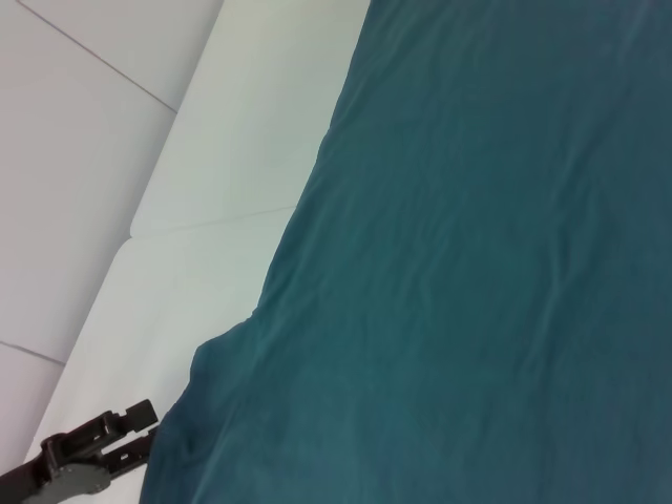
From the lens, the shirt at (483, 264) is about 39.9 centimetres away.
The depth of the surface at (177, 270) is 69.1 centimetres.
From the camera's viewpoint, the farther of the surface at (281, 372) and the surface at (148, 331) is the surface at (148, 331).
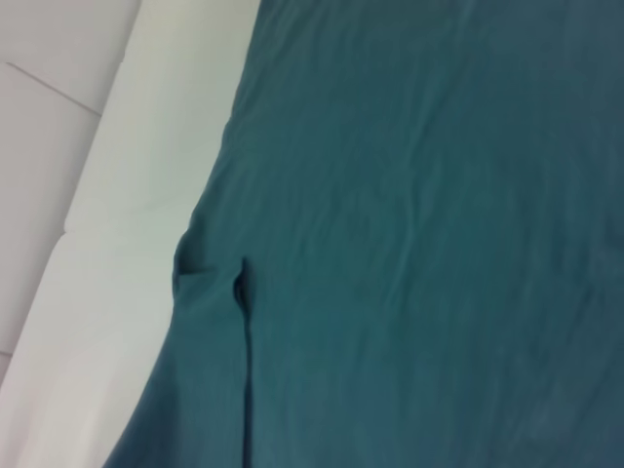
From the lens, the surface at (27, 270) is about 83.6 centimetres away.
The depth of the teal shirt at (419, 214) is 39.0 centimetres.
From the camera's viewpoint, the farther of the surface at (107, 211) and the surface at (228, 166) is the surface at (107, 211).
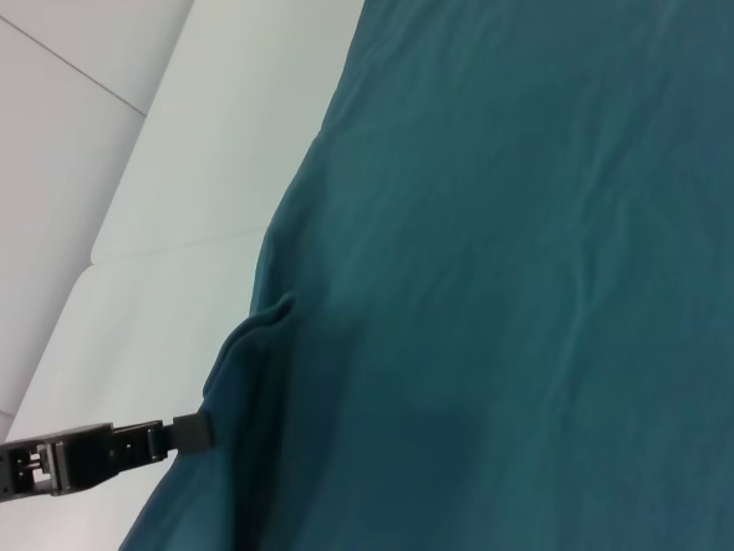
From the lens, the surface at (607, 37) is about 43.3 centimetres away.
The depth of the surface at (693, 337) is 31.8 centimetres.
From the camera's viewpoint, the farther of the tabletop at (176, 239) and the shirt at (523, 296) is the tabletop.
